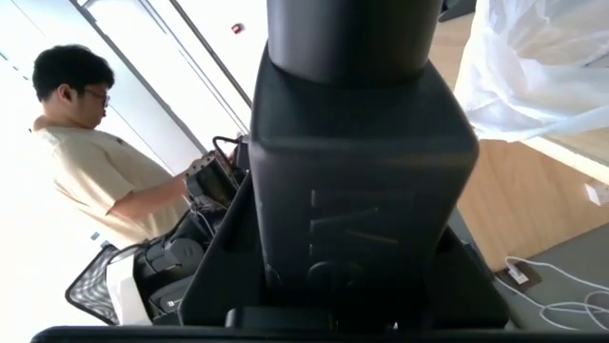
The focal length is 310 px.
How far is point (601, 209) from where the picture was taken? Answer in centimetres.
Its depth is about 105.3 centimetres.
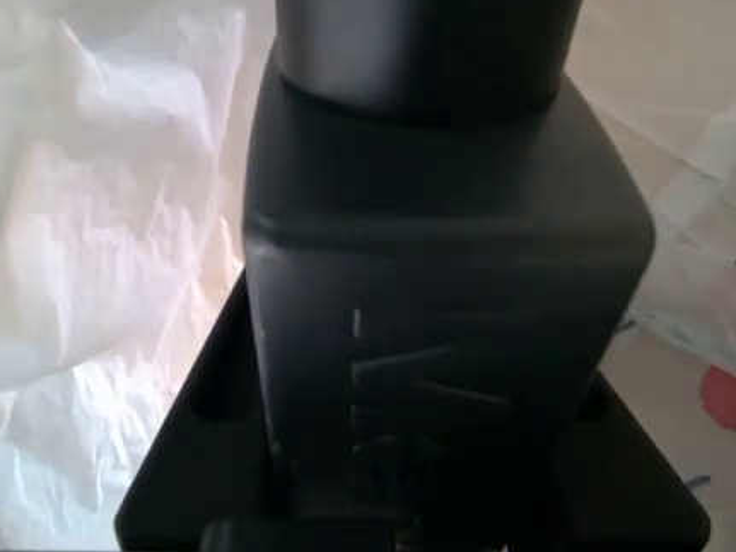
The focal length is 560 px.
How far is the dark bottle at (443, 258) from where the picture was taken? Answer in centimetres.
Its depth is about 4.9 centimetres.
